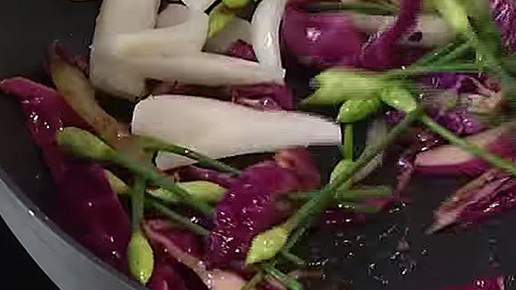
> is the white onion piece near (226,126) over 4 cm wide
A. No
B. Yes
A. No
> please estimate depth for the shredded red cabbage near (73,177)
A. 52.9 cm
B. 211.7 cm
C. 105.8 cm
A. 52.9 cm
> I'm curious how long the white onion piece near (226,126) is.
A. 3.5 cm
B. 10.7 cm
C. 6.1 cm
C. 6.1 cm
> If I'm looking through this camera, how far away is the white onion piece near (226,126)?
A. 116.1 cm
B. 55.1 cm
B. 55.1 cm
